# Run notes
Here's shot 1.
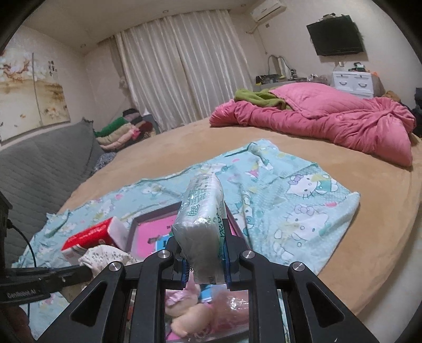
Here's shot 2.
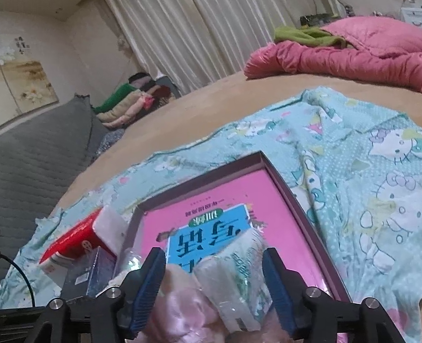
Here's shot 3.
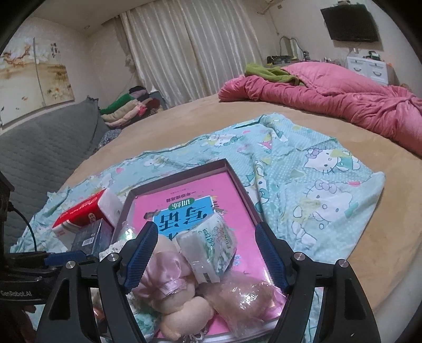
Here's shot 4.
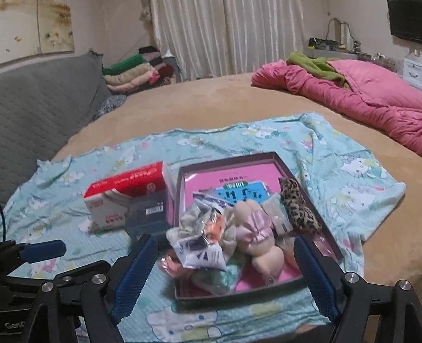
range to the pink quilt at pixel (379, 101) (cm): 52.8
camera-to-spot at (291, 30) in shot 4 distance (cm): 242.2
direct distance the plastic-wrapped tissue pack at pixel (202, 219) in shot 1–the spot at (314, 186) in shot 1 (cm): 33.9
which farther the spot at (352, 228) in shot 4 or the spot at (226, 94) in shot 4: spot at (226, 94) in shot 4
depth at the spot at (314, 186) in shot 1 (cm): 31.4
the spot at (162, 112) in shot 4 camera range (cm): 99.8
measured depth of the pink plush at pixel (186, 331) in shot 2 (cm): 9.1
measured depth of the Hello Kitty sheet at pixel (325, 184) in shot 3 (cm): 22.2
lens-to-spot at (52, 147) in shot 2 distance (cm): 106.7
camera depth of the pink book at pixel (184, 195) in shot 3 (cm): 31.6
